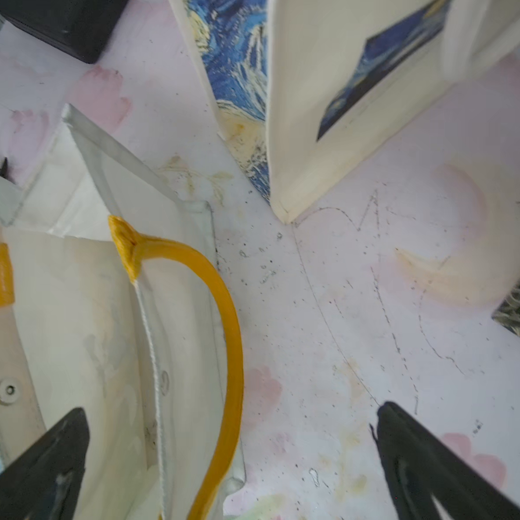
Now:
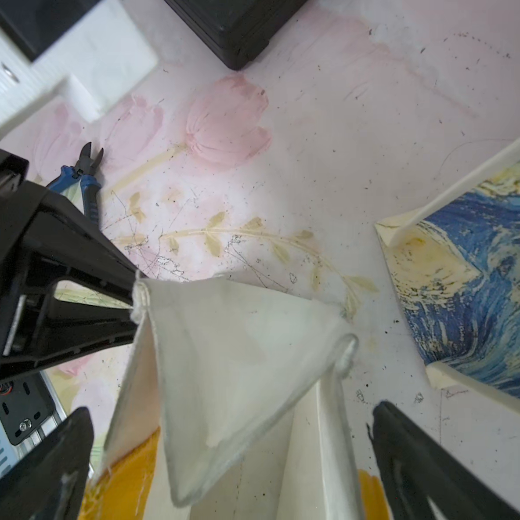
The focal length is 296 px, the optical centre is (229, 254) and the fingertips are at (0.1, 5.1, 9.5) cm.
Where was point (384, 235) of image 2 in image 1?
[223, 135]
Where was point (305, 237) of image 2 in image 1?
[175, 161]
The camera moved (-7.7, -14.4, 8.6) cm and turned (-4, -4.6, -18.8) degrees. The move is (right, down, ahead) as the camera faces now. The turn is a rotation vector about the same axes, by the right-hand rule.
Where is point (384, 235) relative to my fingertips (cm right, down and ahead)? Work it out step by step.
In image 1: (223, 135)
Lens distortion: small, but non-square pixels can throw off triangulation
Depth ≈ 28.8 cm
Right of the camera ≈ 15.2 cm
Down from the camera ≈ -1.7 cm
Offset = (right, down, depth) − fingertips = (15.2, -1.7, 28.8) − (0.1, 5.1, 9.5) = (15.1, -6.8, 19.3) cm
Between the fingers? no
